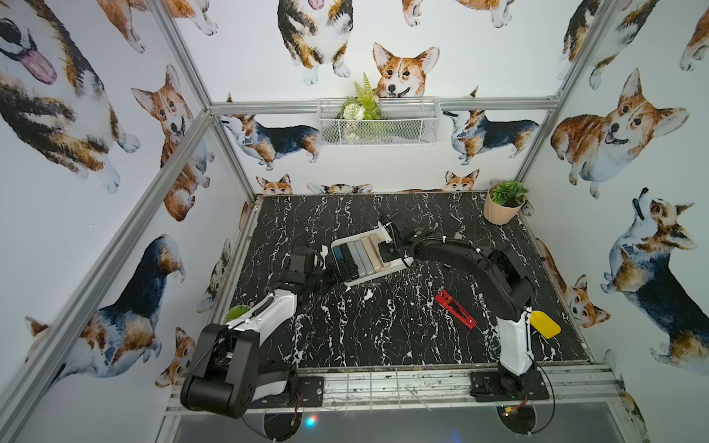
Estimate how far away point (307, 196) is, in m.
1.244
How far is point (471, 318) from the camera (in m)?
0.859
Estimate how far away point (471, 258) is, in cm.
57.3
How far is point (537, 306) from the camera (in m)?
0.908
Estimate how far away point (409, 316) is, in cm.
88.8
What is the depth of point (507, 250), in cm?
55.4
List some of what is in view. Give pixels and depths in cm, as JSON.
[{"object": "red tool", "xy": [443, 298], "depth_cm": 91.3}, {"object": "potted green plant", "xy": [504, 200], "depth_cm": 103.2}]
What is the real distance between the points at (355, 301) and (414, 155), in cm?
61.7
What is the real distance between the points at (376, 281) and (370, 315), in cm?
12.2
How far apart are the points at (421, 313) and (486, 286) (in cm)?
41.1
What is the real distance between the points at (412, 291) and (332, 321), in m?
0.286
